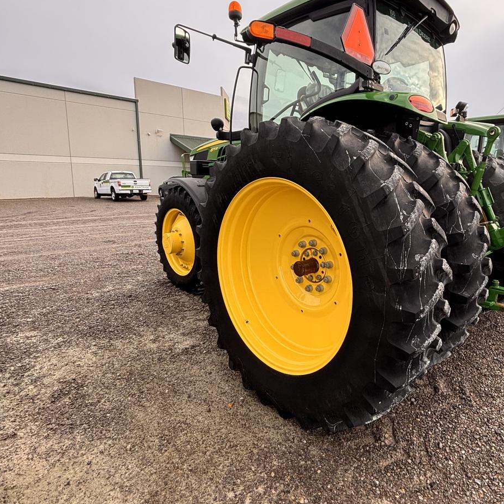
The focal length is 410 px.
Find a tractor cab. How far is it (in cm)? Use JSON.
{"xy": [348, 43], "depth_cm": 315.8}
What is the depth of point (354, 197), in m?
2.192
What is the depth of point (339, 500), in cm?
216.6
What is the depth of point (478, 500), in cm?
217.4
